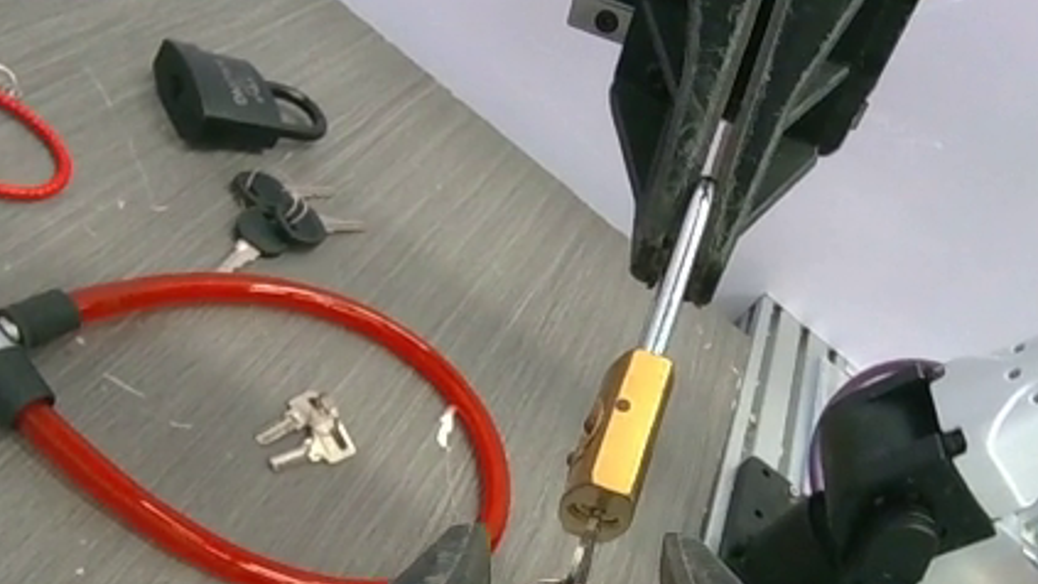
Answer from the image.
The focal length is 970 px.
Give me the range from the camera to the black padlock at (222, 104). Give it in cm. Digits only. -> 47.7
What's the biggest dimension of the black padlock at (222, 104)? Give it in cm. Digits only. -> 8.8
